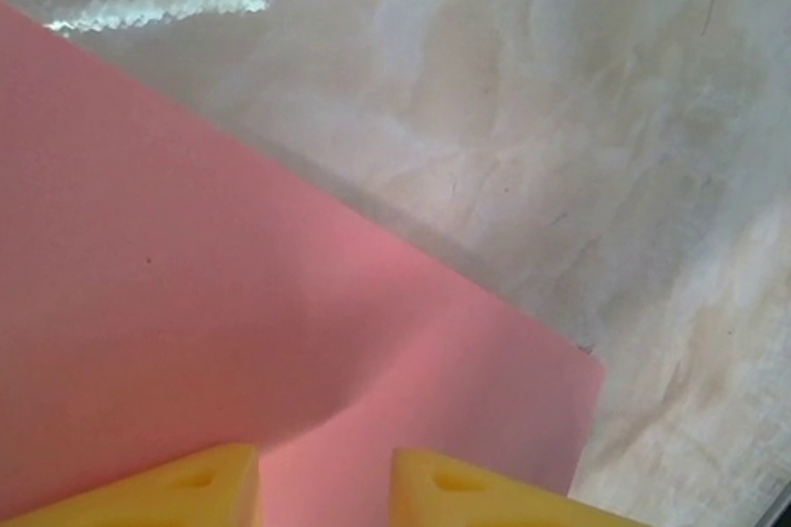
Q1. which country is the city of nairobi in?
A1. kenya

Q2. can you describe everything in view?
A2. a plain pink sheet with a rounded corner lies on a pale, marbled-looking surface with beige and grey patches. two yellow gripper fingers reach in from the bottom edge, over the sheet. there's a bright, rough-edged white patch at the top left and soft shadows across the scene.

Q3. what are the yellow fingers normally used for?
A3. gripping and picking things up

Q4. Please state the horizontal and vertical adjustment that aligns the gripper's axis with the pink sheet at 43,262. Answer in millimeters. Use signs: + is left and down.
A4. [32, -36]

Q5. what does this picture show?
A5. a close view of a pink sheet on a pale mottled surface, with a gripper's two yellow fingers at the bottom.

